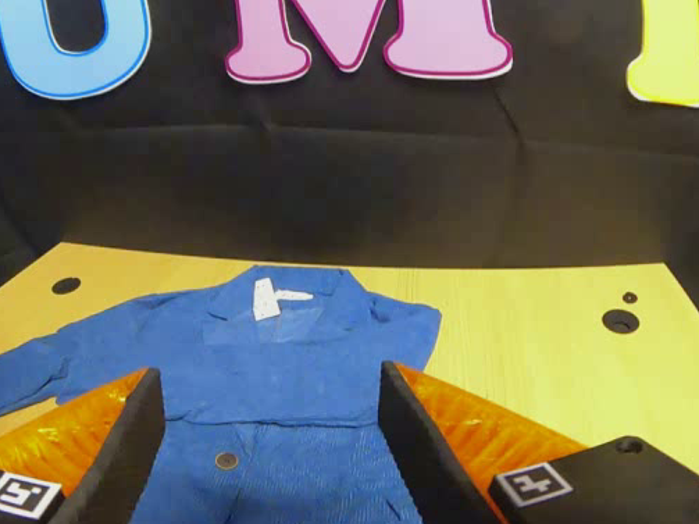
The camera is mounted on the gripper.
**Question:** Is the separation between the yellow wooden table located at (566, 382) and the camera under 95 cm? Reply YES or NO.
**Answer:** YES

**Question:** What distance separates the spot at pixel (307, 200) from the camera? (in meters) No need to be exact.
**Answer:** Approx. 0.64 m

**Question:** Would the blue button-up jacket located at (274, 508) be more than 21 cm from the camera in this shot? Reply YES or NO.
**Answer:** YES

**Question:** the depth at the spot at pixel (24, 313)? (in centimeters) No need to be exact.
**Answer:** Approx. 57 cm

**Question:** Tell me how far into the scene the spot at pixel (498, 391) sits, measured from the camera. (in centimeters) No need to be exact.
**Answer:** Approx. 47 cm

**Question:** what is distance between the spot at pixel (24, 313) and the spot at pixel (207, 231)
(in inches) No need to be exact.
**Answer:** Approx. 14 in

